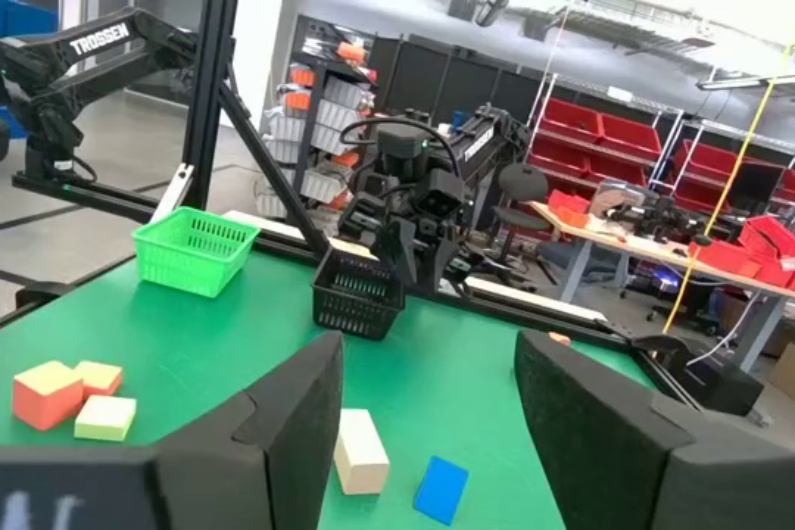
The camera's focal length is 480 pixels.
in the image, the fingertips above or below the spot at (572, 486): above
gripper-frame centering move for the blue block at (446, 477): 1.4 in to the right, 8.4 in down
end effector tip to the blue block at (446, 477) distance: 11.0 in
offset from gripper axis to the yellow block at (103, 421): 7.9 in to the left, 6.1 in down
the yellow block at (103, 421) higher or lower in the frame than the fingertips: lower
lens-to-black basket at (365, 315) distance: 21.2 in
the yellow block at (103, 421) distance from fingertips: 11.9 in
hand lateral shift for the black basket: 1.2 in to the left
